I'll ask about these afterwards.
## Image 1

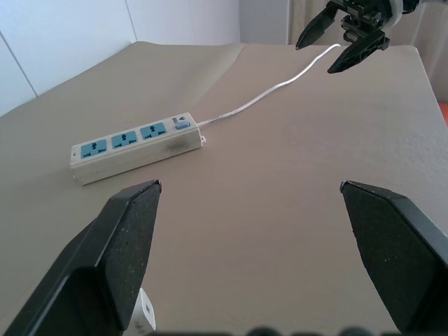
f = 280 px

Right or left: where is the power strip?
left
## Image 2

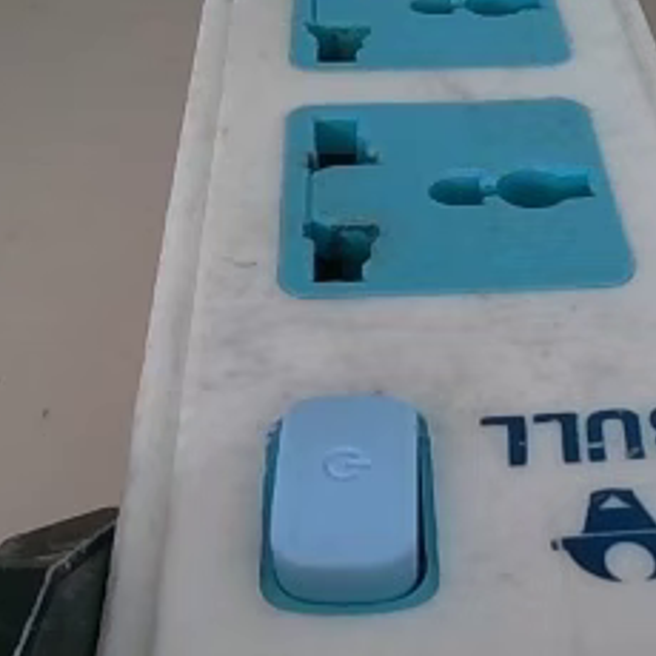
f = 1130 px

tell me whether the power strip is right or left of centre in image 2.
right
